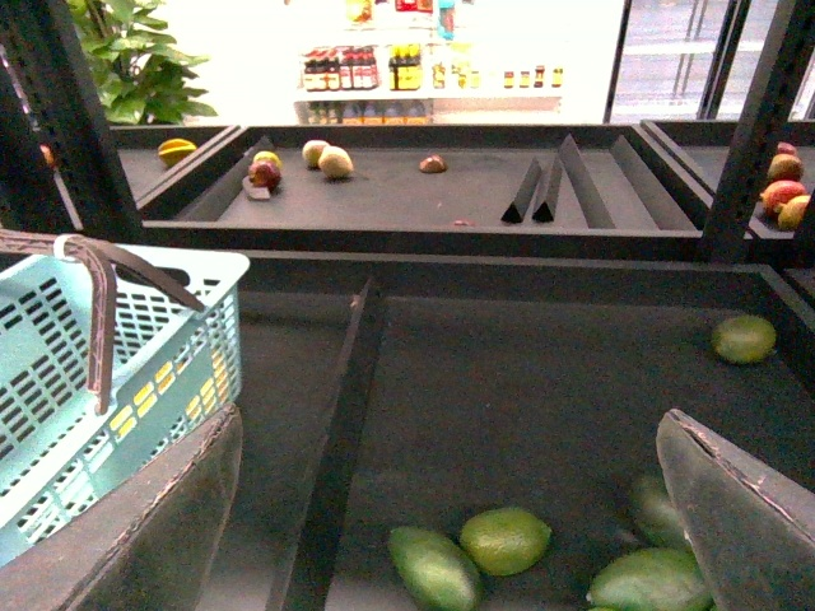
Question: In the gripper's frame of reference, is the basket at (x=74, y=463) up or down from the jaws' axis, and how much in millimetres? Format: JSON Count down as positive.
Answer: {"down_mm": 213}

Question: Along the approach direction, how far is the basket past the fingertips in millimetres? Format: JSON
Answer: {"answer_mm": 188}

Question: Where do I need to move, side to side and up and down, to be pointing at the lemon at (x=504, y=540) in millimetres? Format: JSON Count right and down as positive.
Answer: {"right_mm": 79, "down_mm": 336}

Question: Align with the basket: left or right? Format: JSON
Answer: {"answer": "left"}

